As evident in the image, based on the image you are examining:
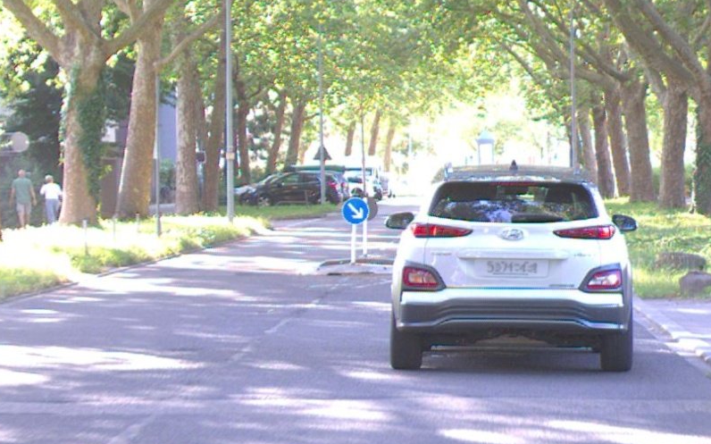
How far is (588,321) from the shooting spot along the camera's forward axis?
71.2 ft

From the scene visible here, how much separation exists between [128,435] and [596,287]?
5.25m

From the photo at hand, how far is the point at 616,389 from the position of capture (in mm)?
21299

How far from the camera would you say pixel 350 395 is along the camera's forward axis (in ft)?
66.8

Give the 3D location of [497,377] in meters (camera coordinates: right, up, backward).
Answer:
(1.04, -1.13, -22.32)

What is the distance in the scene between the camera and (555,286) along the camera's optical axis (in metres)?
21.7

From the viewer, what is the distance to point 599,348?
2215 centimetres

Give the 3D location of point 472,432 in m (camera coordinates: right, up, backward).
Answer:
(0.67, -1.21, -17.64)

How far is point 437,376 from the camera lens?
2232 cm

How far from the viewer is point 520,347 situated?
22.6 m

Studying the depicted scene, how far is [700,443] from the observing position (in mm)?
17122

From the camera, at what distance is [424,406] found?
1972 centimetres

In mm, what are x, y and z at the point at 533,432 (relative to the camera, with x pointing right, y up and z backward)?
(1033, -1215, -17755)
